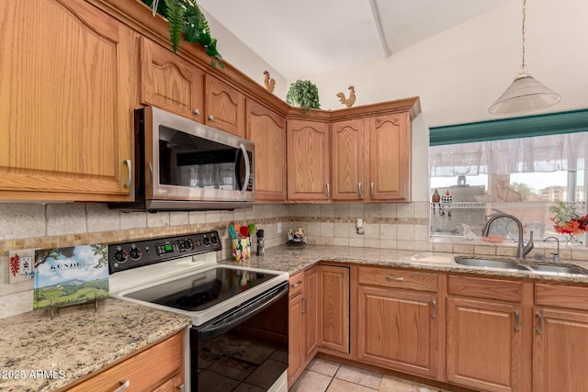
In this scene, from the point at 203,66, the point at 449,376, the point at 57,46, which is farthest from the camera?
the point at 449,376

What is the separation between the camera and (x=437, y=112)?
2.58 metres

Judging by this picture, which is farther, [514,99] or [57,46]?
[514,99]

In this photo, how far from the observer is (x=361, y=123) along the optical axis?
2.54 m

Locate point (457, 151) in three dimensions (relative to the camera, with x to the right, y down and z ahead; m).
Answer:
(1.49, -0.41, 2.60)

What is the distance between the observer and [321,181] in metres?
2.63

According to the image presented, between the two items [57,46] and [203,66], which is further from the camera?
[203,66]

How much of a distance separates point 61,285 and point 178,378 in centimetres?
62

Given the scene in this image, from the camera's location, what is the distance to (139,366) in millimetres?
933

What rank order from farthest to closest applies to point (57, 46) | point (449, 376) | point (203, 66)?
1. point (449, 376)
2. point (203, 66)
3. point (57, 46)

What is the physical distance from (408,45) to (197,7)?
204 centimetres

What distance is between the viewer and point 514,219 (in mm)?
2178

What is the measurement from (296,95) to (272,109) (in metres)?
0.36

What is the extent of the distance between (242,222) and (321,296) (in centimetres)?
89

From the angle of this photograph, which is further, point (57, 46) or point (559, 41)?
point (559, 41)

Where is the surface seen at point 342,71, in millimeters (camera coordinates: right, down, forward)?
(504, -1304, 2979)

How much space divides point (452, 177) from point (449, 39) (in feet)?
4.00

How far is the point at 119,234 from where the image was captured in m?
1.50

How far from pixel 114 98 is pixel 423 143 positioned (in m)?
2.42

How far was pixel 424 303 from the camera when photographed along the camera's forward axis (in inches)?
80.0

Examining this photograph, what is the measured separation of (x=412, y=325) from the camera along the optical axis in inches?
81.5

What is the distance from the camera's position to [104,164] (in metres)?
1.13

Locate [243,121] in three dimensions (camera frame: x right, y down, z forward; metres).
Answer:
(-0.35, -0.51, 1.97)
